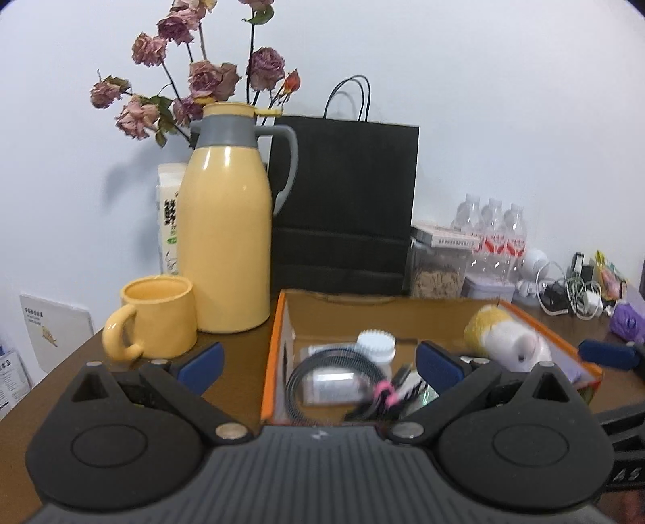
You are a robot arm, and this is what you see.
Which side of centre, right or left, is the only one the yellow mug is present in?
left
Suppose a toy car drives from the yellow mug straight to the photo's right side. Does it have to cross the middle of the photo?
yes
